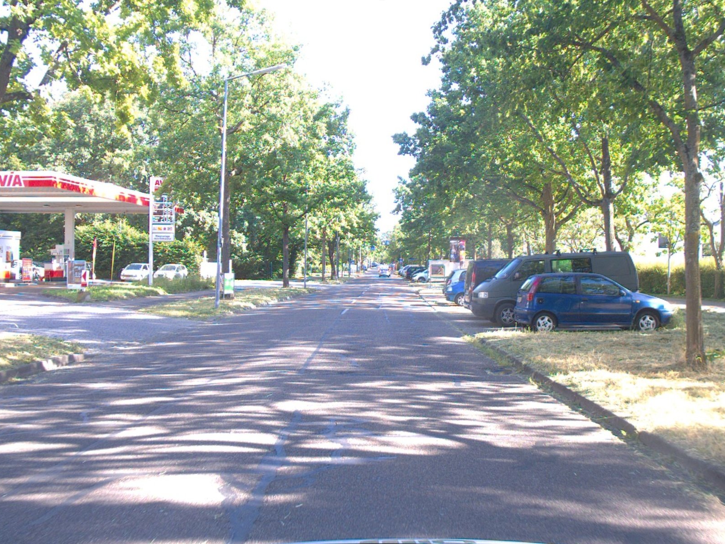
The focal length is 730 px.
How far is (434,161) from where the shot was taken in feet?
134

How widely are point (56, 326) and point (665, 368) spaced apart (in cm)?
1656

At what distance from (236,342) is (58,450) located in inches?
397

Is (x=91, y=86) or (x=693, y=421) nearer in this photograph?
(x=693, y=421)

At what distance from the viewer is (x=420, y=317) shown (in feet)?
79.9

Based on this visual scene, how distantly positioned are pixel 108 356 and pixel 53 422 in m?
7.53

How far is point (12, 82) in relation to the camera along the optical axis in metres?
15.2

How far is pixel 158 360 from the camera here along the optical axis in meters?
13.8

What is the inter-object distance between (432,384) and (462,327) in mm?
10104

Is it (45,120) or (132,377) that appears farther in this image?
(45,120)

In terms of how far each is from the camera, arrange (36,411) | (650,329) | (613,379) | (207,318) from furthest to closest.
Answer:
(207,318), (650,329), (613,379), (36,411)

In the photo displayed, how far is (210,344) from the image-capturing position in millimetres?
16496

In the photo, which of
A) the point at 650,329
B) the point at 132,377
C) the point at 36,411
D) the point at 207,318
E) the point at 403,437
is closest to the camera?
the point at 403,437

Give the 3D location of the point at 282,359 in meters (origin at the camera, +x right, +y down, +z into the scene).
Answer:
(-1.41, 1.46, 12.87)

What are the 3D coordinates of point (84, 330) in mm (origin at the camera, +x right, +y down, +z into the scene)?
(-7466, 1509, 19888)

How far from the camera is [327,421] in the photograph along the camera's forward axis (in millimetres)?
7559

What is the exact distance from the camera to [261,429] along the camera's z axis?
7.06 m

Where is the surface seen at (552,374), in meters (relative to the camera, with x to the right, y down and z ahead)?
(2.77, 1.42, 10.62)

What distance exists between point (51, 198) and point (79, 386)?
32.7 meters

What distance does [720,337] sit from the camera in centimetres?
1534

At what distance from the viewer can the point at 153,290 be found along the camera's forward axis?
39.2m

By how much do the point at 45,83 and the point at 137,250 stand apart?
157 ft

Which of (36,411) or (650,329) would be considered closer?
(36,411)
